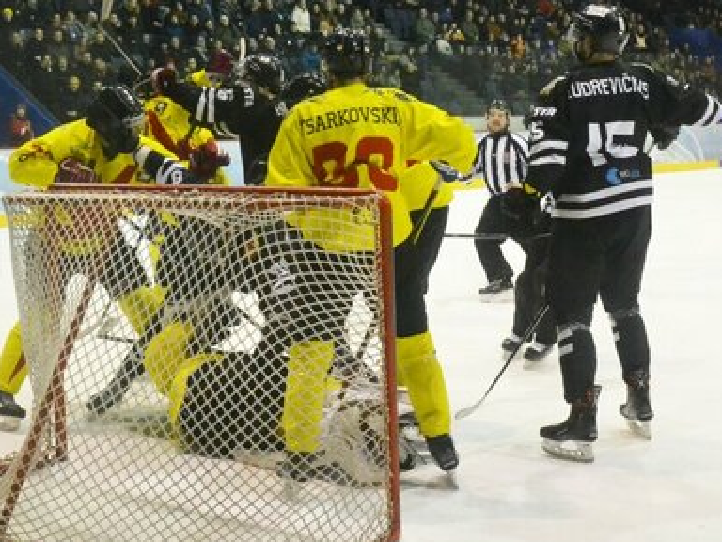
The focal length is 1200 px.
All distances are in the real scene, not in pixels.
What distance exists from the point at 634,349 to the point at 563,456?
0.49 meters

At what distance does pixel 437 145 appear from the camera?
3378 millimetres

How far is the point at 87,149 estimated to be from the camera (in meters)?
4.19

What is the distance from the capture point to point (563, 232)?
382 cm

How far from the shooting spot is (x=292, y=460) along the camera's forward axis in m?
3.32

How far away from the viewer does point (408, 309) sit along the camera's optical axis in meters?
3.43

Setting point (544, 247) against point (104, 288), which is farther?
point (544, 247)

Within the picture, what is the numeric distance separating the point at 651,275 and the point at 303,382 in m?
4.94

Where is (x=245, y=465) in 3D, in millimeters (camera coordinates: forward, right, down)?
(3339, -314, 531)

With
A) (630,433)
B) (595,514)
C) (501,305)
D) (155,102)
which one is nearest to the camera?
(595,514)

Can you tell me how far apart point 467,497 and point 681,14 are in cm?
2273

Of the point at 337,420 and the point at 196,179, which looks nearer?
the point at 337,420

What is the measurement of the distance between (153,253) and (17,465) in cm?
66

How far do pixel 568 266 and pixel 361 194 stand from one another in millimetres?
1086

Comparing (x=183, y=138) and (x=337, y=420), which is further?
(x=183, y=138)

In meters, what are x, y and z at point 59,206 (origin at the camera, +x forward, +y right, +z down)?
(3.22, -0.79, -0.17)

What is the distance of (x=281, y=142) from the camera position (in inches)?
131

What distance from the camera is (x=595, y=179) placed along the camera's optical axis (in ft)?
12.3

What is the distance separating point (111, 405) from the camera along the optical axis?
10.4ft

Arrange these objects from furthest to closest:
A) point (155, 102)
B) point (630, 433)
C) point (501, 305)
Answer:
1. point (501, 305)
2. point (155, 102)
3. point (630, 433)

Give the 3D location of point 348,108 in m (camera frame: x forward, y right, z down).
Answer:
(3.28, -0.03, -0.45)

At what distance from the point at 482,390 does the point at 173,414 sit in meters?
1.77

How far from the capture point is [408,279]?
11.4 ft
